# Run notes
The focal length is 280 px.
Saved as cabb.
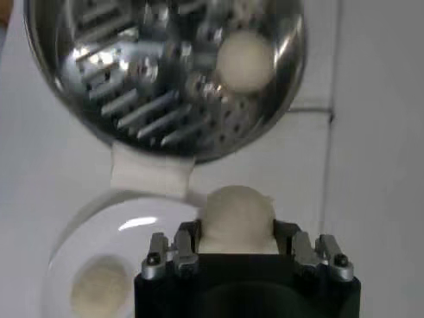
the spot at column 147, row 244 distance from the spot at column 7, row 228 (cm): 21.6
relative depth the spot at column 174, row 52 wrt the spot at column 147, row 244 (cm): -8.0
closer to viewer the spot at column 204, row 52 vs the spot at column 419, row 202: spot at column 204, row 52
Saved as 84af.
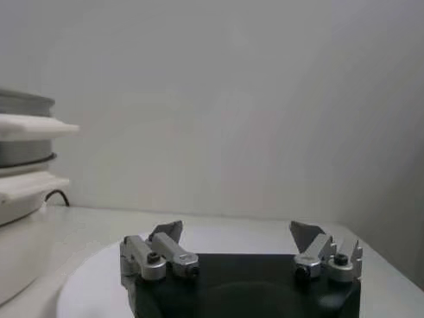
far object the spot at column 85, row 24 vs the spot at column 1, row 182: spot at column 85, row 24
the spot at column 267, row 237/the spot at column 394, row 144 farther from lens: spot at column 394, row 144
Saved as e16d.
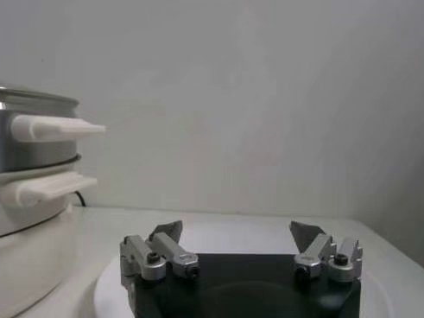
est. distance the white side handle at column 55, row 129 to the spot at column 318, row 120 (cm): 51.5
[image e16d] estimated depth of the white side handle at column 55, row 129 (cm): 25.4
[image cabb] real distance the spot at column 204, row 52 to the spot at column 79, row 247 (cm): 36.0
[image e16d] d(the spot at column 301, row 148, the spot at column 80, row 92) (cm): 50.5
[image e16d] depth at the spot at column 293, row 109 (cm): 60.9
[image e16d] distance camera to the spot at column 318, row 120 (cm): 60.8
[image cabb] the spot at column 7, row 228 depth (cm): 45.4
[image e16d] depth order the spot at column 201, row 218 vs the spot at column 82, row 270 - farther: spot at column 201, row 218
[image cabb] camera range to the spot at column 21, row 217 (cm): 45.9
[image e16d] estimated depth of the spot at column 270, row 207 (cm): 63.7
